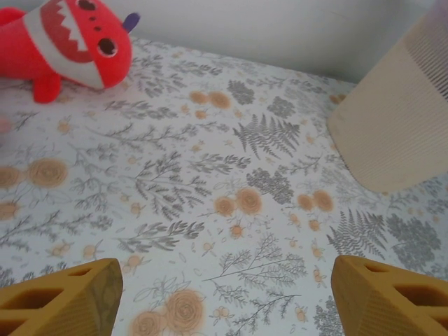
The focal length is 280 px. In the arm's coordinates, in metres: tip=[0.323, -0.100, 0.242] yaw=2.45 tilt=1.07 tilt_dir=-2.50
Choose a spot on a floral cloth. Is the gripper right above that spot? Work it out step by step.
Floral cloth: pixel (210, 162)
Where the gripper would land: (136, 322)
Error right in the picture ≈ 0.075 m
Error up in the picture ≈ 0.214 m
Picture right, in the arm's axes = (cos(yaw), sin(yaw)) = (cos(2.45), sin(2.45)) = (-0.770, 0.638)
Picture up, in the arm's axes = (-sin(yaw), cos(yaw)) = (-0.638, -0.770)
Move = error right * picture right + error up * picture up = 0.075 * (-0.770, 0.638) + 0.214 * (-0.638, -0.770) = (-0.194, -0.117) m
Goal = tip + move = (0.323, -0.100) + (-0.194, -0.117) = (0.129, -0.217) m
Length of the move = sqrt((-0.194)^2 + (-0.117)^2) = 0.227 m
Lined up (within 0.02 m)? 0.227 >= 0.02, so no
